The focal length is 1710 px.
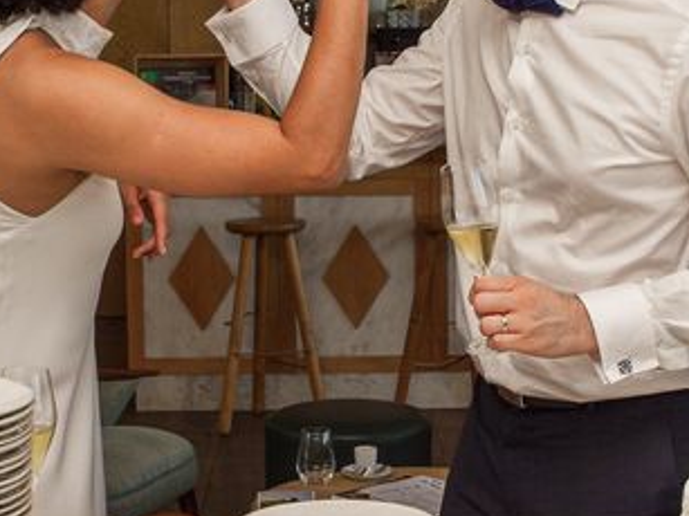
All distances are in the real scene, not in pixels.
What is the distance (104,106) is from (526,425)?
30.0 inches

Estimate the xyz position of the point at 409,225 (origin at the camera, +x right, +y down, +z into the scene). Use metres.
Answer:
(0.28, -0.14, 7.27)

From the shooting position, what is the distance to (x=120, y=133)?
2173 millimetres

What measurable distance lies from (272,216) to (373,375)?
831mm

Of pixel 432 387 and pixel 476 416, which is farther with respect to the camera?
pixel 432 387

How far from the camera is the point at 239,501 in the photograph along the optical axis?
232 inches

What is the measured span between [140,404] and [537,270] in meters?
5.17

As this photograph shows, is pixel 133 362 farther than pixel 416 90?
Yes

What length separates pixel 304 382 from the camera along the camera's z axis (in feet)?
24.5

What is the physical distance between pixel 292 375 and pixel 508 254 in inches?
198

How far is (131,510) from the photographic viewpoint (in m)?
4.09

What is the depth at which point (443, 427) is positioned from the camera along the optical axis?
7071 mm

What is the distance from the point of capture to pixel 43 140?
7.42ft

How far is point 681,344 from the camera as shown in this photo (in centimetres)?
216

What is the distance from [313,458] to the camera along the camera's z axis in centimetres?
332

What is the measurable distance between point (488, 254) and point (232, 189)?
44 cm

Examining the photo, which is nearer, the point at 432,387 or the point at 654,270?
the point at 654,270

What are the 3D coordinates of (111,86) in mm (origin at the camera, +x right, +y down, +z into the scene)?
(-300, -221, 2195)

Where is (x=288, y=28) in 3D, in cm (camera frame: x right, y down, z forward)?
(-9, -35, 259)

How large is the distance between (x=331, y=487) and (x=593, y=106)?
1.66m

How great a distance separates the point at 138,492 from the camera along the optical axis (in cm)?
413
